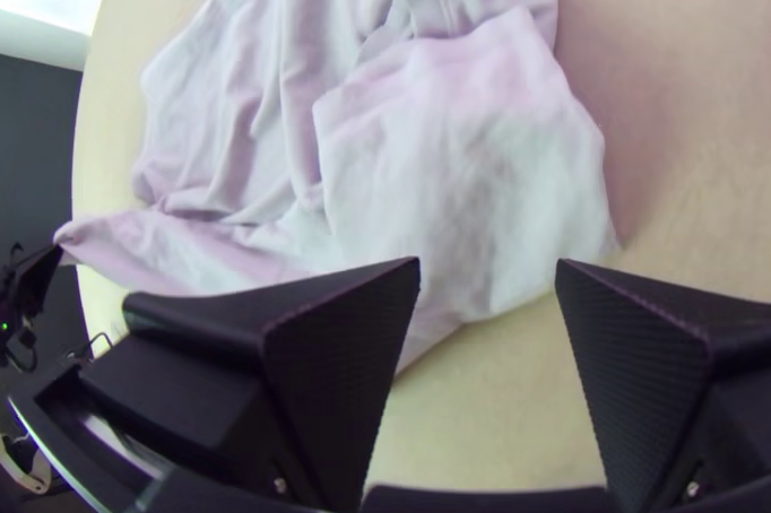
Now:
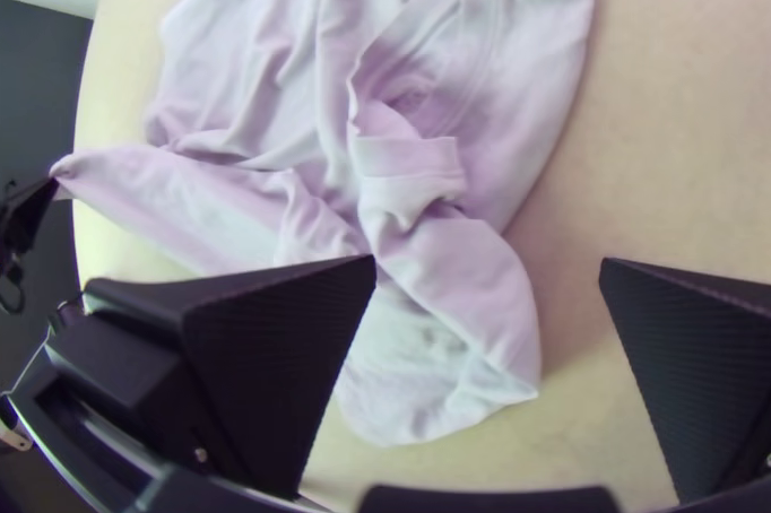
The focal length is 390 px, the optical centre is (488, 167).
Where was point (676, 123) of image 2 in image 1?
[660, 137]
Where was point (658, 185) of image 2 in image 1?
[646, 207]
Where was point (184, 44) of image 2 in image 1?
[164, 100]
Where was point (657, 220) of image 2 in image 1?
[649, 245]
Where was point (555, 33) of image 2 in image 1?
[519, 55]
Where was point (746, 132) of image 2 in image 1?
[739, 136]
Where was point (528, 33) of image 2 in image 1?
[490, 58]
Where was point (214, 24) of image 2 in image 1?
[189, 78]
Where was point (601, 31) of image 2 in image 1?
[568, 46]
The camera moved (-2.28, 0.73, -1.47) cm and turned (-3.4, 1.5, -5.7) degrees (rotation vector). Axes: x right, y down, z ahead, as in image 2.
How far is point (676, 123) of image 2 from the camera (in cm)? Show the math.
Match in image 1: (660, 137)
Lens distortion: too large to triangulate
Estimated depth: about 21.9 cm
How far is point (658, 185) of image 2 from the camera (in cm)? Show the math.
Match in image 1: (646, 207)
Lens distortion: too large to triangulate
Estimated depth: about 22.2 cm
